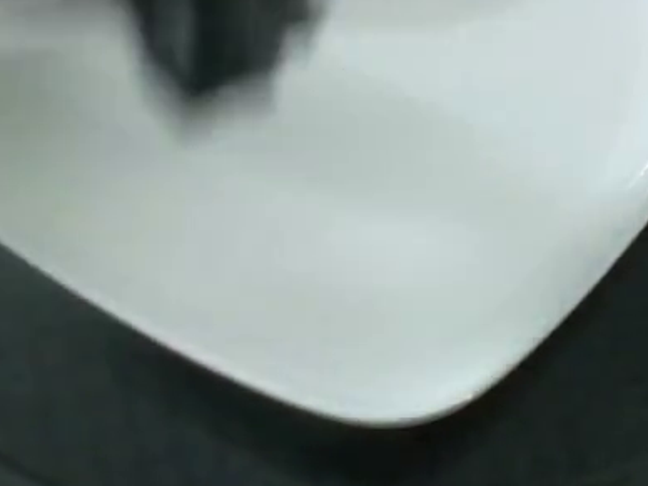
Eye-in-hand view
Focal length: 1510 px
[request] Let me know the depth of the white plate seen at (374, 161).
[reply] roughly 42.4 centimetres
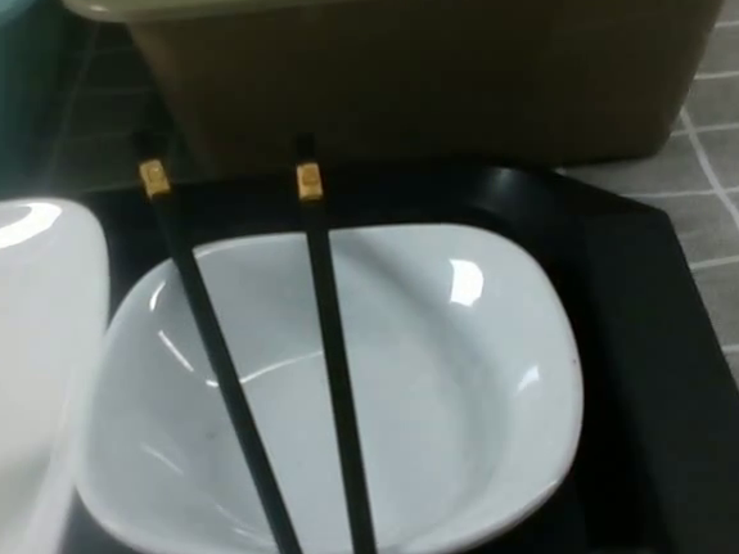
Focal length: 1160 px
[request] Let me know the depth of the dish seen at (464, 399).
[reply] roughly 31.4 centimetres
